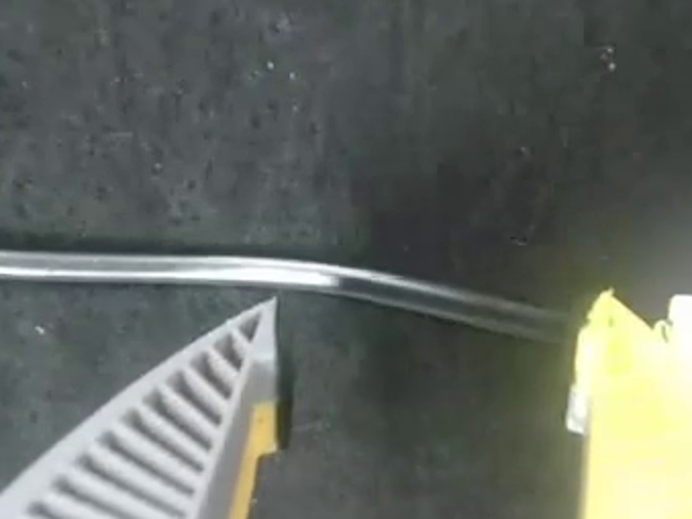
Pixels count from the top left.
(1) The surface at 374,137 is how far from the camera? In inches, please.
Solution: 5.3 in, roughly.
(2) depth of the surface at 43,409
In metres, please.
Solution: Maybe 0.147 m.
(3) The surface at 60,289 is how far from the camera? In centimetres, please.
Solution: Close to 14.3 cm.
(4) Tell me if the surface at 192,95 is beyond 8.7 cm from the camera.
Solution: Yes
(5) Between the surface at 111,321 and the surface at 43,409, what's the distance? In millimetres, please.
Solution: The distance is about 18 mm.
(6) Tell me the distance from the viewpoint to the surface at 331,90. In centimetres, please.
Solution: It's roughly 13.3 cm from the lens.
